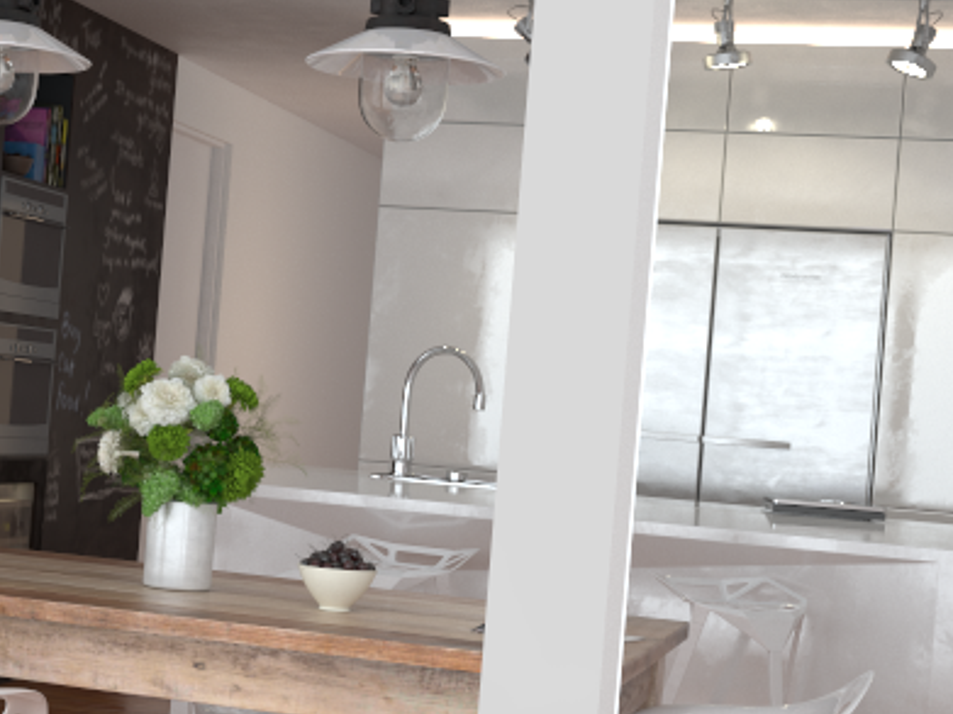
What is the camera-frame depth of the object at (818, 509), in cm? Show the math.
Opposite edges: (764, 507), (886, 513)
True size parallel to the image plane ≈ 34.3 cm
Size in the image = √((886 − 764)² + (513 − 507)²) = 122 px
Focal length ≈ 2160 px
Depth = focal length × true size / size in the image = 2160 × 34.3 / 122 = 607.3 cm
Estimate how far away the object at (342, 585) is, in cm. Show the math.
Opposite edges: (299, 573), (376, 576)
True size parallel to the image plane ≈ 14.0 cm
Size in the image = √((376 − 299)² + (576 − 573)²) = 77 px
Depth = focal length × true size / size in the image = 2160 × 14.0 / 77 = 392.7 cm
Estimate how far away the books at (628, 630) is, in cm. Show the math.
Opposite edges: (473, 628), (637, 628)
True size parallel to the image plane ≈ 29.0 cm
Size in the image = 637 − 473 = 164 px
Depth = focal length × true size / size in the image = 2160 × 29.0 / 164 = 382.0 cm
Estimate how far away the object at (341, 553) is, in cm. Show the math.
Opposite edges: (299, 561), (374, 566)
True size parallel to the image plane ≈ 13.7 cm
Size in the image = √((374 − 299)² + (566 − 561)²) = 75 px
Depth = focal length × true size / size in the image = 2160 × 13.7 / 75 = 394.6 cm
